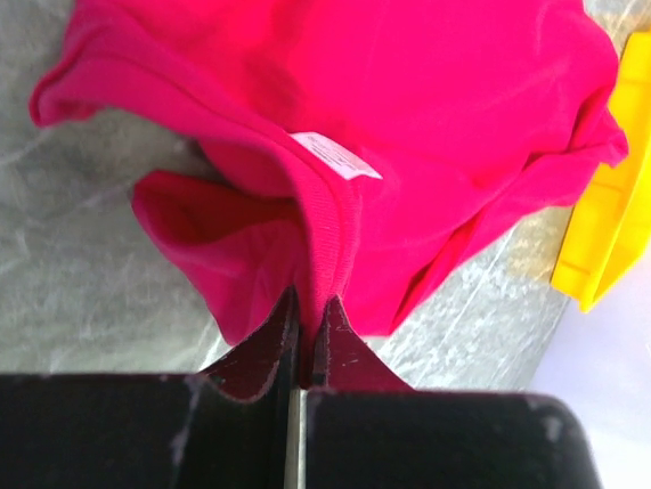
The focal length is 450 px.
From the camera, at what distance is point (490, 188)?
0.368 m

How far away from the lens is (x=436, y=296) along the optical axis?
0.422 meters

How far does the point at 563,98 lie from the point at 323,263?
364 millimetres

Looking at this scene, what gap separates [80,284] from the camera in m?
0.193

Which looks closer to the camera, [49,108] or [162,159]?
[49,108]

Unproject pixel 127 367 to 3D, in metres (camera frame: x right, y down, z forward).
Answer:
(-0.100, 0.062, 0.224)

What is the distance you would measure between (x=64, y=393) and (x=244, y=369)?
0.163ft

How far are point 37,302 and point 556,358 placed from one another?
2.858 ft

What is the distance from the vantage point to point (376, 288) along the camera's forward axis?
12.72 inches

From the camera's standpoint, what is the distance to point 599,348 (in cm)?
78.4

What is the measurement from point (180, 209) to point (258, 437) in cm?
16.5

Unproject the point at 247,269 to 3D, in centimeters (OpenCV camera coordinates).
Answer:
(-3.2, 1.0, 18.3)

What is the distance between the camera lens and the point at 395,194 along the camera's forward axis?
0.957ft

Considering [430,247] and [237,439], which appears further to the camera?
[430,247]

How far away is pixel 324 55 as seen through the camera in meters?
0.219

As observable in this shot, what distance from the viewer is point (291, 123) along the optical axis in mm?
225

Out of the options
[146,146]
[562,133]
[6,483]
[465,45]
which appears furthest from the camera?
[562,133]
